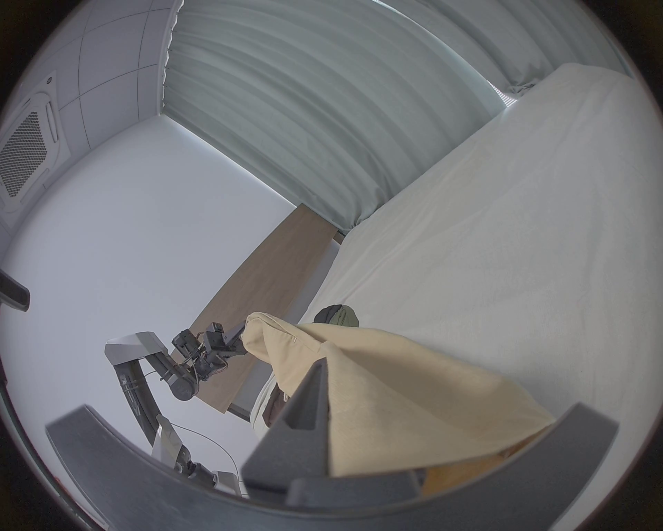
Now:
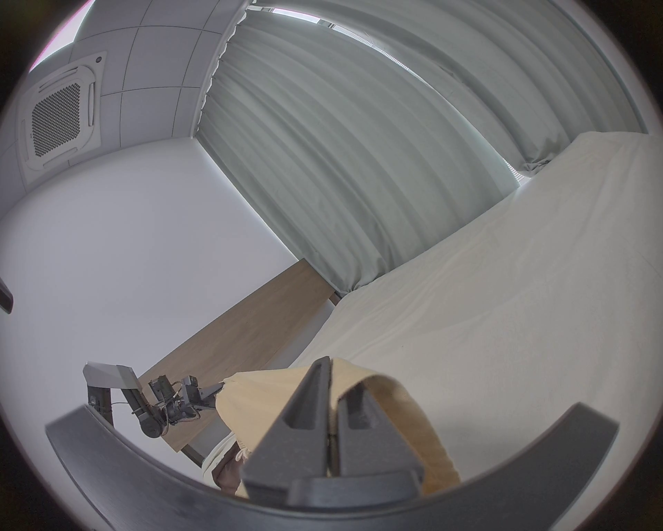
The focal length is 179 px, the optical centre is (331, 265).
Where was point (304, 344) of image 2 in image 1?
[318, 283]
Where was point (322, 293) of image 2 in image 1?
[326, 233]
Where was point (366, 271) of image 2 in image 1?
[366, 204]
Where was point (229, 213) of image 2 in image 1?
[218, 175]
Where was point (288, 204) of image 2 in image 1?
[276, 152]
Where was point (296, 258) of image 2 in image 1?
[294, 205]
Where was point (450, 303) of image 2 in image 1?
[452, 208]
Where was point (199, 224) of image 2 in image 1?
[191, 193]
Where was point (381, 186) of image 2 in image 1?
[369, 116]
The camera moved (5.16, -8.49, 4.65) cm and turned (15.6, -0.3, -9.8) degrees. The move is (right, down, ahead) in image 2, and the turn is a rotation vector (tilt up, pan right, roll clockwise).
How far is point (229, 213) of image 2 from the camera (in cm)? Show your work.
Same point in image 1: (218, 175)
Lens distortion: too large to triangulate
Estimated depth ≈ 139.3 cm
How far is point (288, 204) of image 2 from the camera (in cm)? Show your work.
Same point in image 1: (276, 152)
Lens distortion: too large to triangulate
Estimated depth ≈ 134.5 cm
